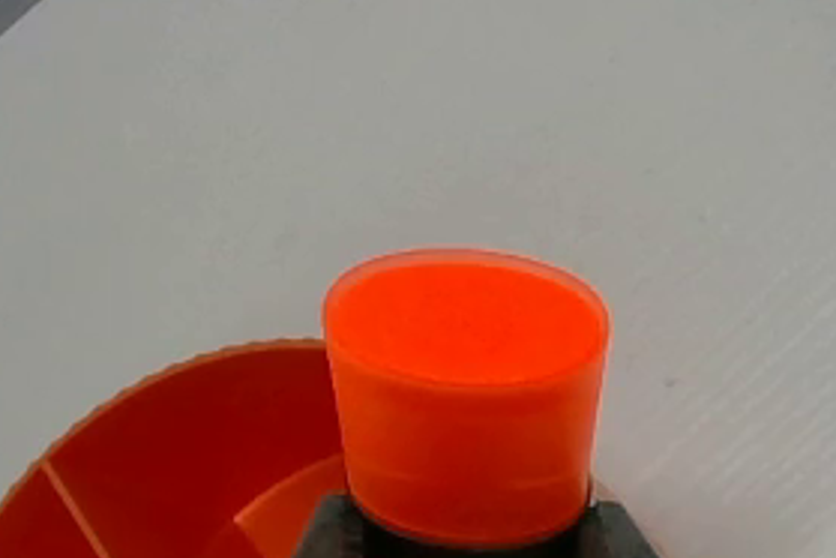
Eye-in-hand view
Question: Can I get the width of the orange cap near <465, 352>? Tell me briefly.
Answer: The orange cap near <465, 352> measures 2.7 cm across.

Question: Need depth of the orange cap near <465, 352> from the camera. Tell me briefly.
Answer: The estimated depth of the orange cap near <465, 352> from the camera is 12.2 cm.

